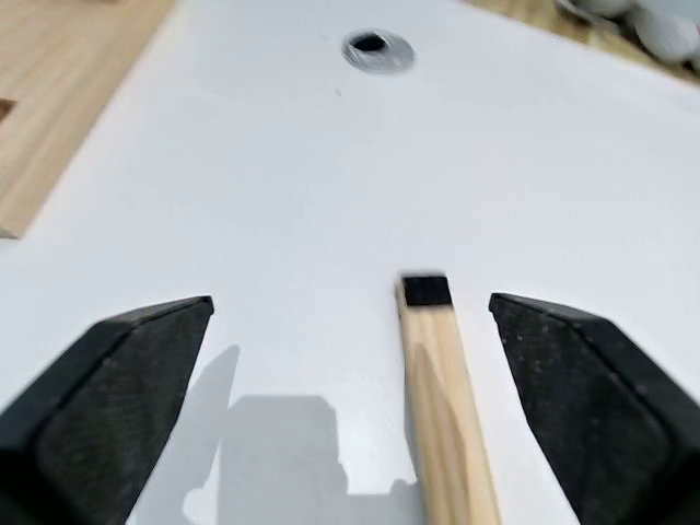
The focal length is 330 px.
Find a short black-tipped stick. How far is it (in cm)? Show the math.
Location: (438, 383)
Edges: (408, 409), (472, 396)
Size in pixels = √((472 − 408)² + (409 − 396)²) = 65 px
Actual size ≈ 2.7 cm
Distance from the camera = focal length × actual size ÷ size in pixels = 330 × 2.7 ÷ 65 = 13.7 cm
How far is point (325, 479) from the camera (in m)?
0.126
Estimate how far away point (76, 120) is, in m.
0.178
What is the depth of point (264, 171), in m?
0.192
